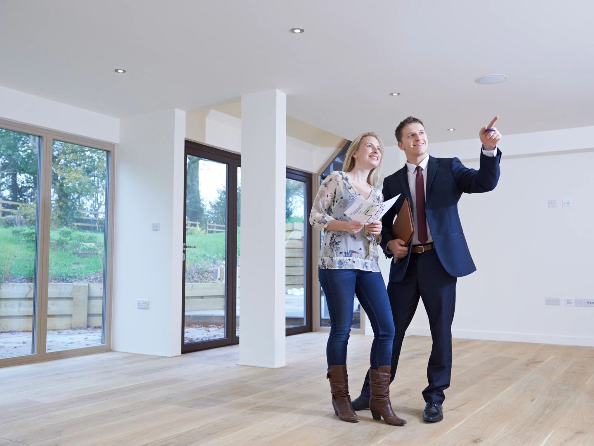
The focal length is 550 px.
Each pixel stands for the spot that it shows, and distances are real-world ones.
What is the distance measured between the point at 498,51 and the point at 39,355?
4424 mm

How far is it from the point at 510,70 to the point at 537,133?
2249 mm

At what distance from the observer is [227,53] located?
12.8ft

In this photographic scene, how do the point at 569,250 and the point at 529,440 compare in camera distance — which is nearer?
the point at 529,440

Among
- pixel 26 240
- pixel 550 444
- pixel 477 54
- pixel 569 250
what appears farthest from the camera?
pixel 569 250

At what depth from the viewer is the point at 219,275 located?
19.0ft

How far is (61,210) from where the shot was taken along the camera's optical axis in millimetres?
5073

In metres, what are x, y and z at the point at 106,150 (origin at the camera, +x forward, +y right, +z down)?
(5.55, -1.92, -0.73)

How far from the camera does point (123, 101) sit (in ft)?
16.4

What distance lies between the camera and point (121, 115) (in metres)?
5.49

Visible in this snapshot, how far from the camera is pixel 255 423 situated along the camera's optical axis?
8.70ft

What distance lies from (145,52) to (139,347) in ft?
9.16

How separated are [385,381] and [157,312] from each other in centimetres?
309

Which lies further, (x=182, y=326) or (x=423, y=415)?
(x=182, y=326)

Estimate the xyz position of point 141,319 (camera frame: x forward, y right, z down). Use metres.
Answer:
(5.26, -1.48, 0.92)

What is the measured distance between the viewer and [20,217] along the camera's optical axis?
4.71 m

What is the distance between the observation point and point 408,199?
9.25ft

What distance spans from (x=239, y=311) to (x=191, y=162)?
168 cm

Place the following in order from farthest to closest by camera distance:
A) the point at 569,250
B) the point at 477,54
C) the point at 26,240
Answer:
the point at 569,250
the point at 26,240
the point at 477,54

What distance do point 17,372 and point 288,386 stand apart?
2189 millimetres

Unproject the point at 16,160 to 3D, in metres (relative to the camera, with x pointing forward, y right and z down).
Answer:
(4.70, -2.40, -0.54)

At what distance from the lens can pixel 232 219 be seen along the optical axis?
19.6 feet

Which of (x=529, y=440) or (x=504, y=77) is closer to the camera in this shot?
(x=529, y=440)
